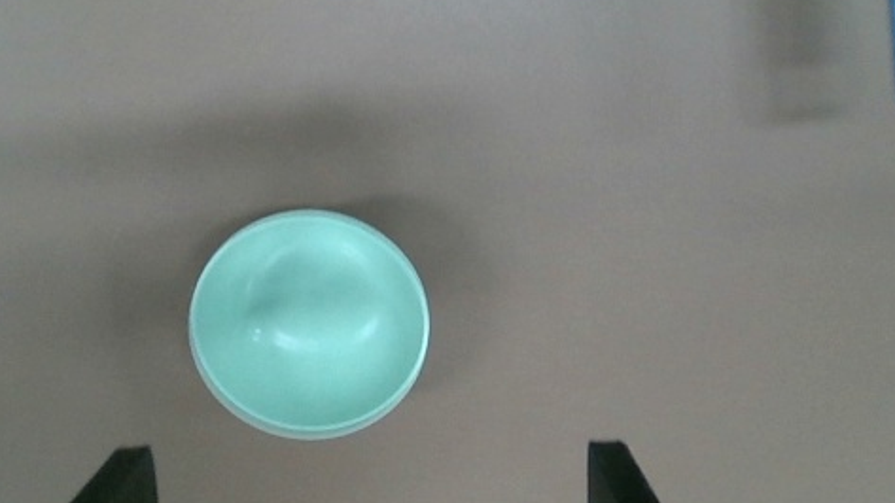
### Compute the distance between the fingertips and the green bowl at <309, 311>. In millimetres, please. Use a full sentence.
The gap between the jaw tips and the green bowl at <309, 311> is about 297 mm.

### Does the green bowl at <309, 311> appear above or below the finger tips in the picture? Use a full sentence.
The green bowl at <309, 311> appears above the finger tips in the picture.

